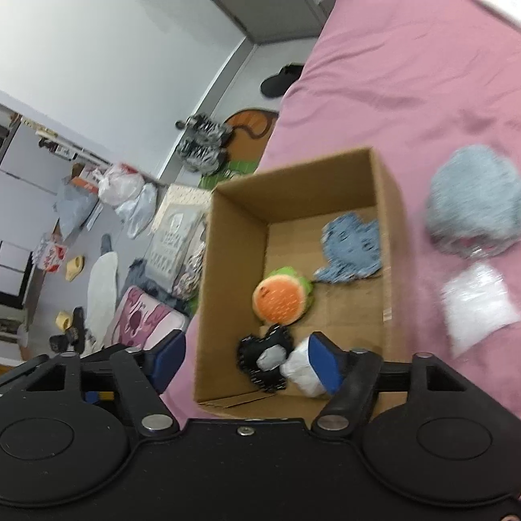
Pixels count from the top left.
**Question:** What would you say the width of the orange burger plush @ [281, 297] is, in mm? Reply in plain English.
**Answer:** The width of the orange burger plush @ [281, 297] is 49 mm.

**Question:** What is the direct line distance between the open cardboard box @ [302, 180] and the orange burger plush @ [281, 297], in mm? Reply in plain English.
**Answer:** Measured in 3D, the distance from the open cardboard box @ [302, 180] to the orange burger plush @ [281, 297] is 104 mm.

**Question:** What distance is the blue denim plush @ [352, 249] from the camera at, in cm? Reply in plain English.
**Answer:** The depth of the blue denim plush @ [352, 249] is 24.5 cm.

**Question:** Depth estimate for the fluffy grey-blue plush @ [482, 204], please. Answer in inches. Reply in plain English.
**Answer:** The distance from the camera to the fluffy grey-blue plush @ [482, 204] is 6.1 in.

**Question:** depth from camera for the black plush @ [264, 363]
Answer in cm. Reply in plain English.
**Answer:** The range from the camera to the black plush @ [264, 363] is 26.0 cm.

